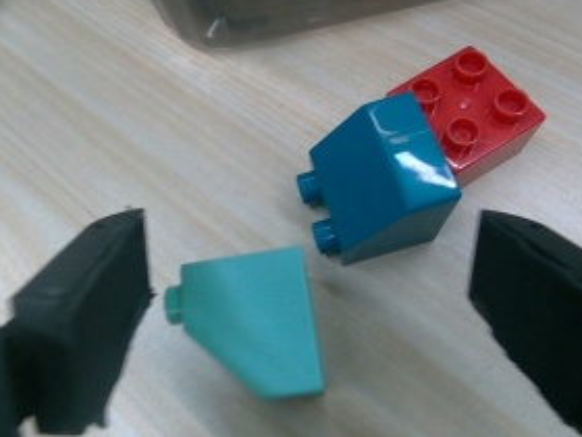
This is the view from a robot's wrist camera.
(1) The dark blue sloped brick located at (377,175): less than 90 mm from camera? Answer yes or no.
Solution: No.
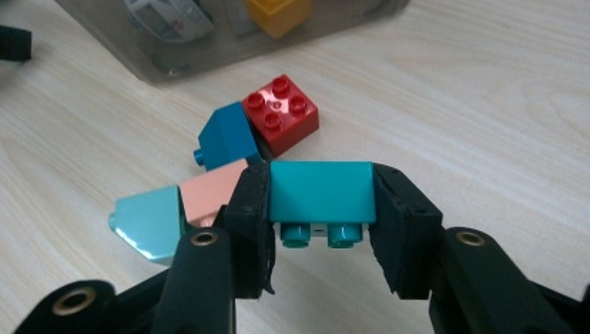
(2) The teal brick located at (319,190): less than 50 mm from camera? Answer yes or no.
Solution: No.
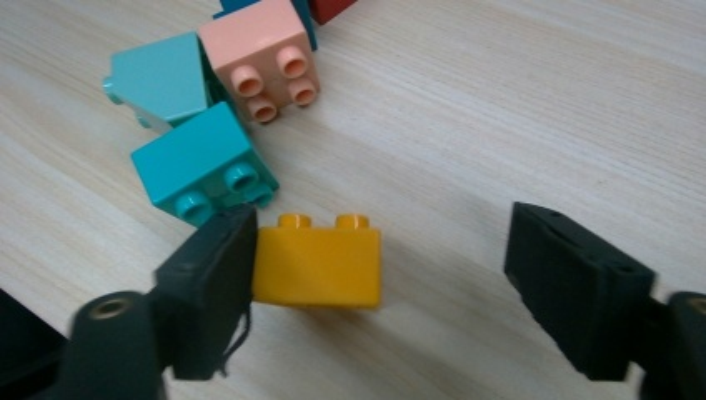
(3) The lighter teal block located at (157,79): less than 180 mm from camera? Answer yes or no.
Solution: Yes.
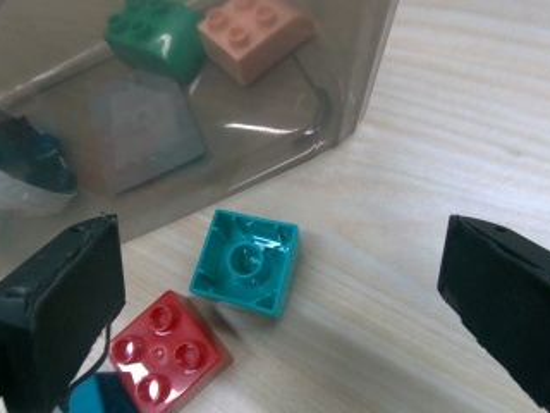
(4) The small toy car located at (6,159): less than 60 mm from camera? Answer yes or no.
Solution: No.
